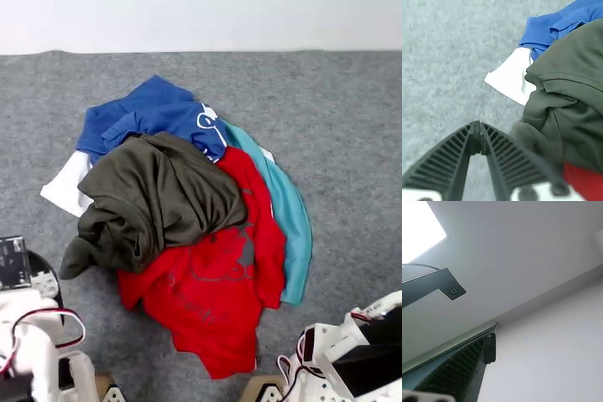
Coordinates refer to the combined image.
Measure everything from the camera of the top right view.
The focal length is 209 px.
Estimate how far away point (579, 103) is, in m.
0.221
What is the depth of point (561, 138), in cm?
22.5
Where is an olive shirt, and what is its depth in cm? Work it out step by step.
Position in the image: (586, 90)
Opposite edges: (576, 29), (576, 165)
Size in pixels = 165 - 29 = 136 px
Actual size ≈ 14.5 cm
Distance from the camera = focal length * actual size / size in pixels = 209 * 14.5 / 136 = 22.3 cm
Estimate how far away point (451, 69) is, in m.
0.344
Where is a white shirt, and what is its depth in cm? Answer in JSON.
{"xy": [511, 78], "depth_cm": 31.8}
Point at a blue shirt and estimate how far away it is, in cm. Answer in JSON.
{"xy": [577, 17], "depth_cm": 27.8}
